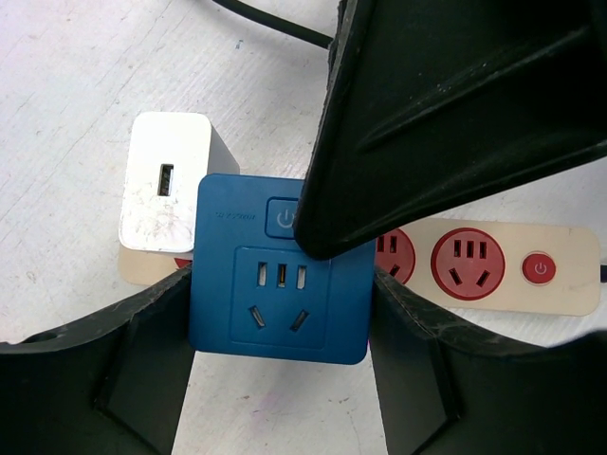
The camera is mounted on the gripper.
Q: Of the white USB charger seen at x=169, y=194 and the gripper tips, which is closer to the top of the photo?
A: The white USB charger seen at x=169, y=194.
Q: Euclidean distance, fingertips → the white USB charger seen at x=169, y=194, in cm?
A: 5.3
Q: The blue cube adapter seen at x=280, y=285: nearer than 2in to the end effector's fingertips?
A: Yep.
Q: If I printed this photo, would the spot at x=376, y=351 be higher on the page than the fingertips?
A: Nope.
